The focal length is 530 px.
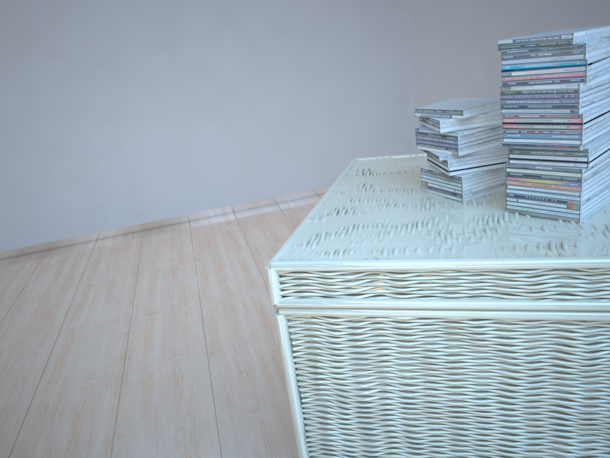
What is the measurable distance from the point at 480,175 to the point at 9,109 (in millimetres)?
2402

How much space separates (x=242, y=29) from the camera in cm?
272

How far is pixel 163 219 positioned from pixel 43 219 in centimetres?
61

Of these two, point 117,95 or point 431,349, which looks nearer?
point 431,349

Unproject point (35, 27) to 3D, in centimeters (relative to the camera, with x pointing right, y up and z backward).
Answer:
(-128, 95, -250)

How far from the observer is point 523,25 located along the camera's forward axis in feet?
6.53

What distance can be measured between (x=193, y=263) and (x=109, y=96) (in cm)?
101

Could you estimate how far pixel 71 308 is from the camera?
6.73ft

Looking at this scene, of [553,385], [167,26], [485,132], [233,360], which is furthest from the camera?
[167,26]

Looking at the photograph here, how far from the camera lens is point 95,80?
2.63 metres

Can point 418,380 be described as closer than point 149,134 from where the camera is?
Yes

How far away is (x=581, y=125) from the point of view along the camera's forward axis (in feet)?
2.62

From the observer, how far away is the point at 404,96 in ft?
9.97

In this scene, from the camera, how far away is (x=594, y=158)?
0.83 meters

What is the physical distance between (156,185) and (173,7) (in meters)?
0.91

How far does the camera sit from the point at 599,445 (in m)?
0.82

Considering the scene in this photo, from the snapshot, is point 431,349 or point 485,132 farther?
point 485,132

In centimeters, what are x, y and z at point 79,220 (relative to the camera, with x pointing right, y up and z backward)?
(-120, 5, -280)

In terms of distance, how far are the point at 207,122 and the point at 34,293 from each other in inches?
47.0

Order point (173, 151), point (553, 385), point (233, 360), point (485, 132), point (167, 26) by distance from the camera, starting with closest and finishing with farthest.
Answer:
point (553, 385), point (485, 132), point (233, 360), point (167, 26), point (173, 151)

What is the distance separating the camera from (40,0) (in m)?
2.47

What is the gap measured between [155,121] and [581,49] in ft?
7.63

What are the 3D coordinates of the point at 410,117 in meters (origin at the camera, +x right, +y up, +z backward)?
(0.62, 0.65, -3.08)
